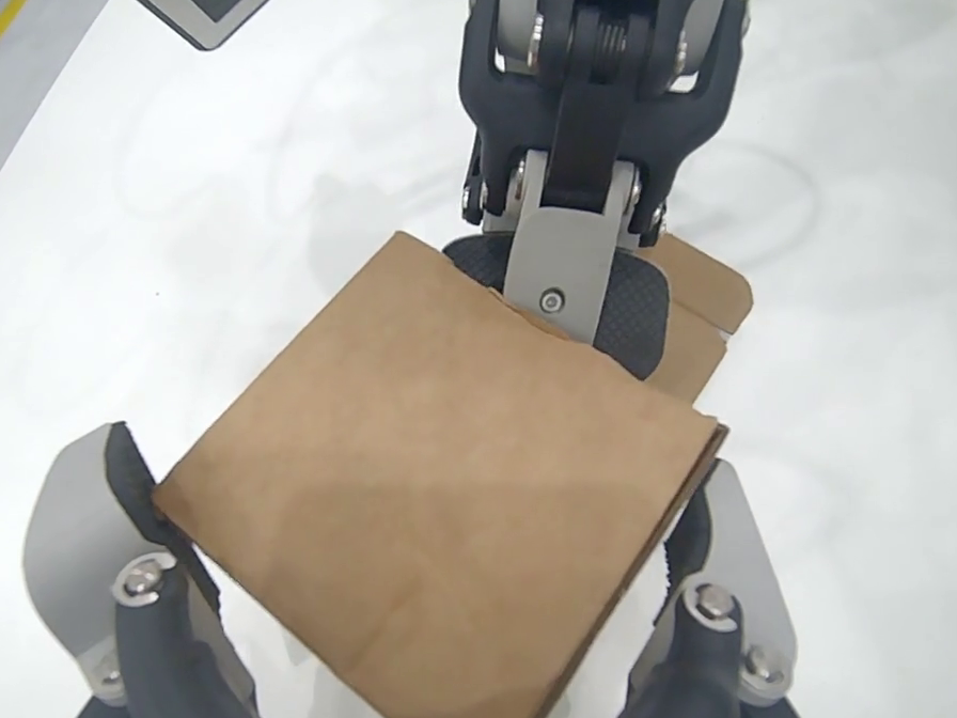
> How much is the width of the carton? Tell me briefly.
I'd put it at 8.1 centimetres.
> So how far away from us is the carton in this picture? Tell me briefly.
Its depth is about 8.4 centimetres.
